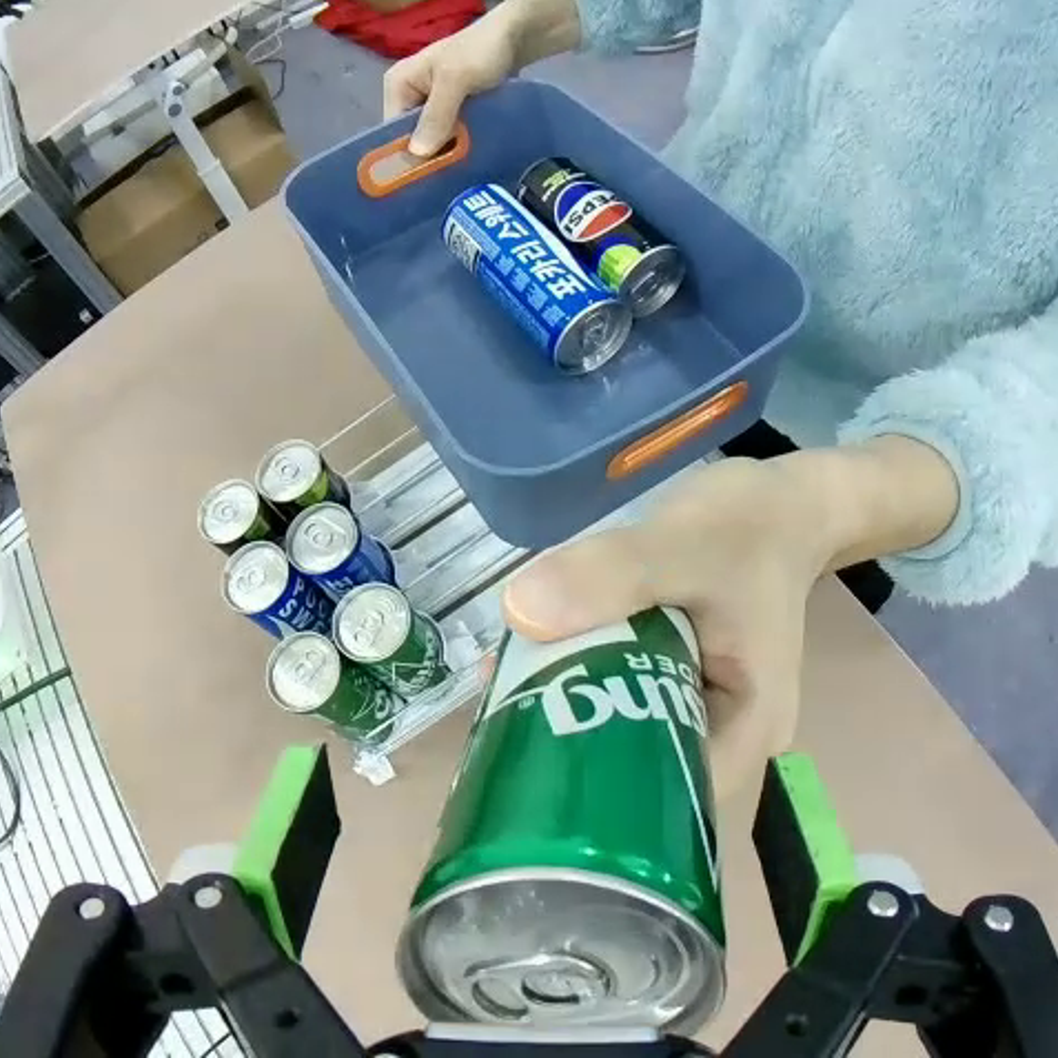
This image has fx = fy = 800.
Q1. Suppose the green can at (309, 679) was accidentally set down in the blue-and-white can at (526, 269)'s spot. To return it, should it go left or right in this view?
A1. left

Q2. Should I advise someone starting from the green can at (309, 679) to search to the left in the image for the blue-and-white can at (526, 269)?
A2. no

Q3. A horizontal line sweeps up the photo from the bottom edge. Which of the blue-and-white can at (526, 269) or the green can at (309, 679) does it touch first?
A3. the green can

